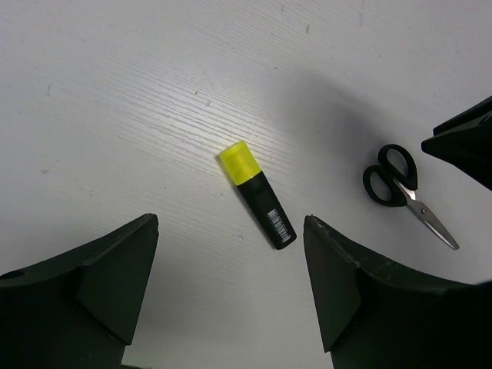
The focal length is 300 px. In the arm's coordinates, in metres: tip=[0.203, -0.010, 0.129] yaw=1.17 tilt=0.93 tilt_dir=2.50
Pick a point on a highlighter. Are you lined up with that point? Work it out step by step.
Highlighter: at (243, 169)
Where the gripper would land if lowered vertically: (193, 207)
Gap right in the picture ≈ 0.041 m
Gap up in the picture ≈ 0.034 m
Picture right, in the arm's axes = (cos(yaw), sin(yaw)) = (cos(1.17), sin(1.17)) = (0.390, 0.921)
Picture up, in the arm's axes = (-sin(yaw), cos(yaw)) = (-0.921, 0.390)
Move = gap right × picture right + gap up × picture up = 0.041 × (0.390, 0.921) + 0.034 × (-0.921, 0.390) = (-0.015, 0.051) m
Target = tip + move = (0.203, -0.010) + (-0.015, 0.051) = (0.188, 0.041) m
Length of the move = √((-0.015)² + 0.051²) = 0.053 m
Lined up (within 0.02 m)? 0.053 ≥ 0.02, so no
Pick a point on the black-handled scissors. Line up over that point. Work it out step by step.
Black-handled scissors: at (402, 184)
Where the gripper would land if lowered vertically: (193, 207)
Gap right in the picture ≈ 0.221 m
Gap up in the picture ≈ 0.021 m
Picture right, in the arm's axes = (cos(yaw), sin(yaw)) = (cos(1.17), sin(1.17)) = (0.390, 0.921)
Picture up, in the arm's axes = (-sin(yaw), cos(yaw)) = (-0.921, 0.390)
Move = gap right × picture right + gap up × picture up = 0.221 × (0.390, 0.921) + 0.021 × (-0.921, 0.390) = (0.067, 0.212) m
Target = tip + move = (0.203, -0.010) + (0.067, 0.212) = (0.270, 0.202) m
Length of the move = √(0.067² + 0.212²) = 0.222 m
Lined up before the move (within 0.02 m)? 0.222 ≥ 0.02, so no
